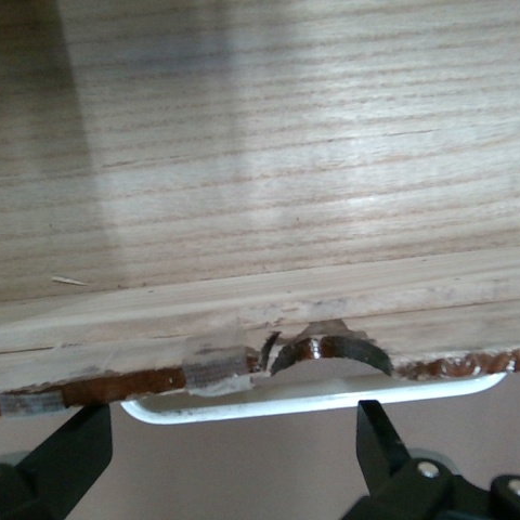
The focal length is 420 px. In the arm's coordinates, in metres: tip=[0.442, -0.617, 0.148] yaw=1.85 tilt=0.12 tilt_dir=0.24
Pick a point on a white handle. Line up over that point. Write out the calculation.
White handle: at (311, 393)
Where the gripper would land: (235, 407)
Gap right in the image ≈ 0.032 m
Gap up in the image ≈ 0.002 m
Image right, in the arm's axes = (cos(yaw), sin(yaw)) = (cos(1.85), sin(1.85)) = (-0.276, 0.961)
Image up, in the arm's axes = (-sin(yaw), cos(yaw)) = (-0.961, -0.276)
Move = gap right × image right + gap up × image up = 0.032 × (-0.276, 0.961) + 0.002 × (-0.961, -0.276) = (-0.011, 0.030) m
Target = tip + move = (0.442, -0.617) + (-0.011, 0.030) = (0.431, -0.587) m
Length of the move = √((-0.011)² + 0.030²) = 0.032 m
Lined up before moving (within 0.02 m)? 0.032 ≥ 0.02, so no
